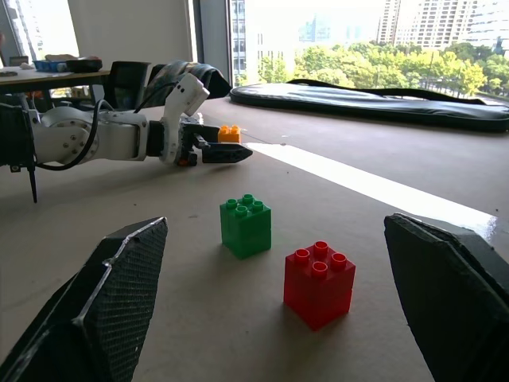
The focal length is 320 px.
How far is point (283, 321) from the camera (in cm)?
19.6
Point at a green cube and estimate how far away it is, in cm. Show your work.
Location: (246, 227)
Edge pixels: (244, 195), (248, 256)
Span in the image = √((248 - 244)² + (256 - 195)²) = 61 px
True span ≈ 4.9 cm
Depth = focal length · true span / span in the image = 320 · 4.9 / 61 = 25.7 cm
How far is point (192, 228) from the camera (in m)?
0.294
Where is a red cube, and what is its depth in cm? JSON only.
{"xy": [318, 282], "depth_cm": 17.7}
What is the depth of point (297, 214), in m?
0.313
